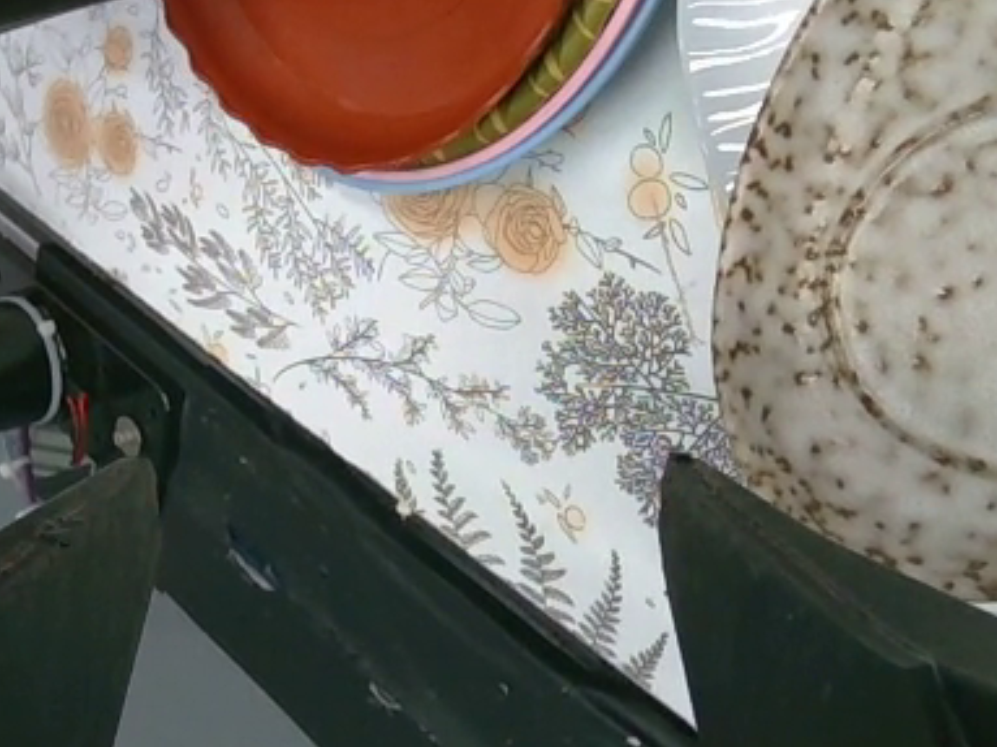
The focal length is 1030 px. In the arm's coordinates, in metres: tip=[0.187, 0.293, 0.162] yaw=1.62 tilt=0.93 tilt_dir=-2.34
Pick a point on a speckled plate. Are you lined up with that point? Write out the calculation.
Speckled plate: at (985, 274)
Where the gripper would land, going straight down: (812, 323)
Offset right in the image ≈ 0.049 m
Offset up in the image ≈ 0.025 m
Image right, in the arm's axes = (cos(yaw), sin(yaw)) = (cos(1.62), sin(1.62)) = (-0.049, 0.999)
Image up, in the arm's axes = (-sin(yaw), cos(yaw)) = (-0.999, -0.049)
Move = offset right · image right + offset up · image up = 0.049 · (-0.049, 0.999) + 0.025 · (-0.999, -0.049) = (-0.027, 0.048) m
Target = tip + move = (0.187, 0.293) + (-0.027, 0.048) = (0.160, 0.341) m
Distance to move = √((-0.027)² + 0.048²) = 0.055 m
Lined up (within 0.02 m)? 0.055 ≥ 0.02, so no
